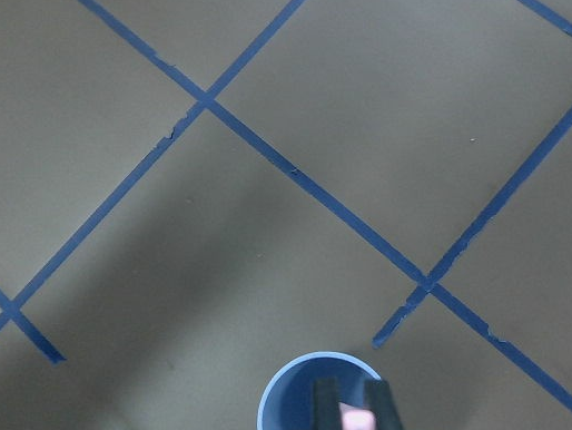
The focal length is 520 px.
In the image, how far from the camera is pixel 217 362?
0.406 meters

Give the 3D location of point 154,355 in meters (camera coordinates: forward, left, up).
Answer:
(0.413, 0.104, -0.112)

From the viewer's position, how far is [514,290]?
38.4 centimetres

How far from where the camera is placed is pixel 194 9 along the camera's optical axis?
1.535 ft

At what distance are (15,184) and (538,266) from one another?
43.7cm

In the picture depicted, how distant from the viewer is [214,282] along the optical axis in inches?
16.46

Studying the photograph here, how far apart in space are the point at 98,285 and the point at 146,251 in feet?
0.157

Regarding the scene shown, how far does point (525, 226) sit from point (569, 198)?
4.0cm

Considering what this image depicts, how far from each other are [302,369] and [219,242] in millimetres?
152

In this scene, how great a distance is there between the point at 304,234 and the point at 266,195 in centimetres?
4.5

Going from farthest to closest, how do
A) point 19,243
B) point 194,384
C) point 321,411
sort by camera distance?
point 19,243
point 194,384
point 321,411

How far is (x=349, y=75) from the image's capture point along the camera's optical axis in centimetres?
43.6

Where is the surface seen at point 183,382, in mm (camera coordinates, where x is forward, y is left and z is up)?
(406, 80, -131)

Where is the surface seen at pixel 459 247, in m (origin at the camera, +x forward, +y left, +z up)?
(0.396, -0.134, -0.026)

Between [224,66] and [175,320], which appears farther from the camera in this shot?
[224,66]

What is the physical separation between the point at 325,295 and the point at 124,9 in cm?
31.4

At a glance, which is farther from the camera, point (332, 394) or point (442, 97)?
point (442, 97)

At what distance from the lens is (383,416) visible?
132mm

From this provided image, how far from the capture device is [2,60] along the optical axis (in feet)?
1.591

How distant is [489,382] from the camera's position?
1.228ft

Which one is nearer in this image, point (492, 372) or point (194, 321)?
point (492, 372)

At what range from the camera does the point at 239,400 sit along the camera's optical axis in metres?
0.397

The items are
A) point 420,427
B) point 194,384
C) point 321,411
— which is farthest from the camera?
point 194,384
